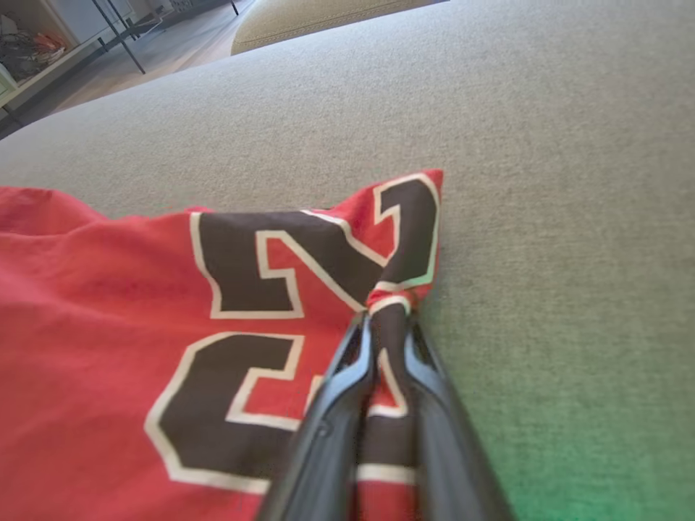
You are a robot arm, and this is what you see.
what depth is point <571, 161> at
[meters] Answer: It's about 0.118 m away.
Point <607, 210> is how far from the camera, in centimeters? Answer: The depth is 10.3 cm.
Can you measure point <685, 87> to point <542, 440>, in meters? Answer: Looks like 0.141 m.
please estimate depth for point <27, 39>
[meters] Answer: It's 1.850 m away.
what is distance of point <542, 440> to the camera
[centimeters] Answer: Maybe 7.4 cm.
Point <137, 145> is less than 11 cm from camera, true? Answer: no
